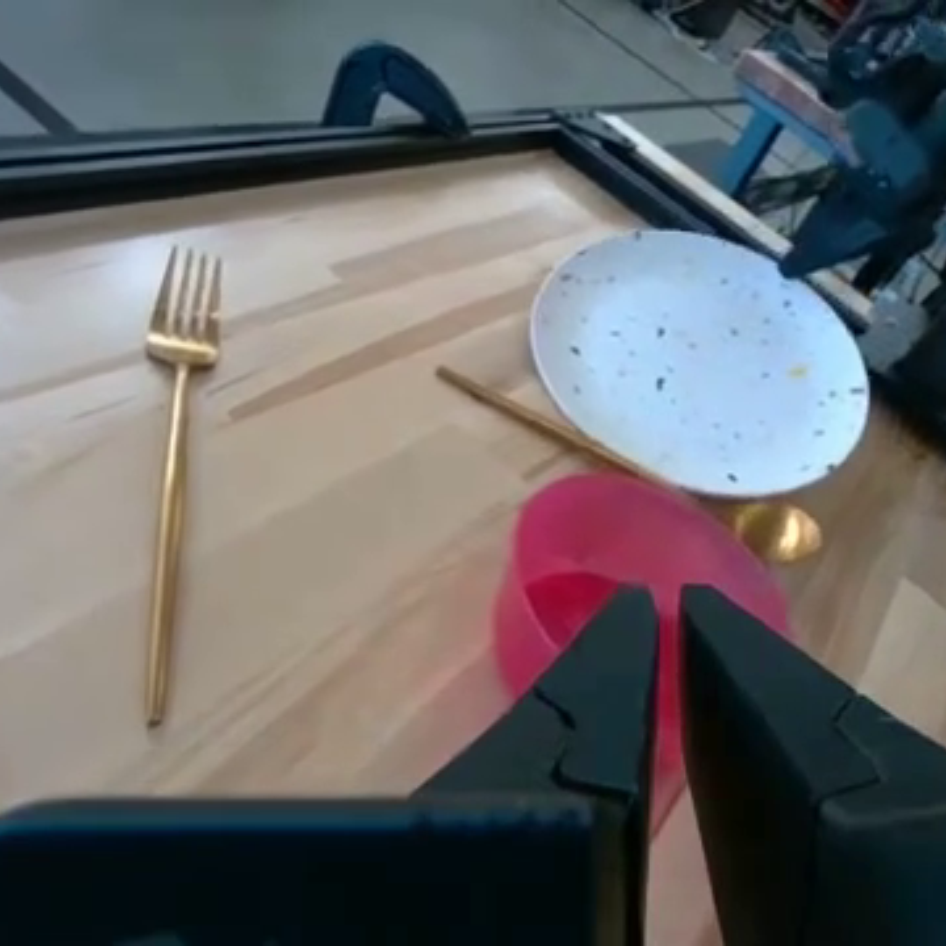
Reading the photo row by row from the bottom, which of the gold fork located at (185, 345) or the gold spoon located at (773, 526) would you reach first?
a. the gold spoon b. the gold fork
a
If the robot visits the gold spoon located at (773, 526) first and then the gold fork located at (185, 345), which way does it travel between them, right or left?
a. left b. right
a
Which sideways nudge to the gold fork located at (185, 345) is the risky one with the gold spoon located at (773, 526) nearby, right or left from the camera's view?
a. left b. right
b
